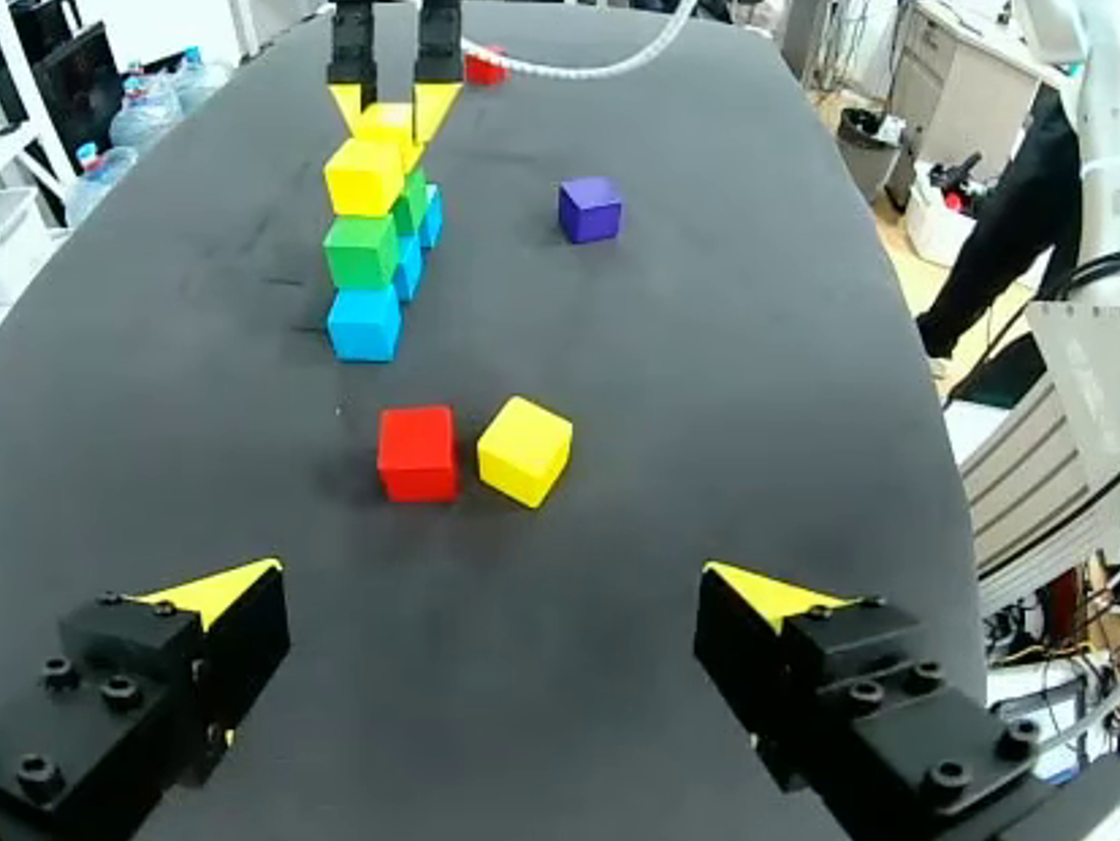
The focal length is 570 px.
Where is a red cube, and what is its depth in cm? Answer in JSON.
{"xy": [418, 457], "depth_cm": 23.6}
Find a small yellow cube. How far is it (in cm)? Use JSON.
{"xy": [389, 120], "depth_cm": 29.4}
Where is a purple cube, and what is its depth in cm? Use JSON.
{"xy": [587, 199], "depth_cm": 34.4}
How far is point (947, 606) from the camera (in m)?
0.194
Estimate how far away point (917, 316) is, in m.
1.216
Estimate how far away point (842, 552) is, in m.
0.222
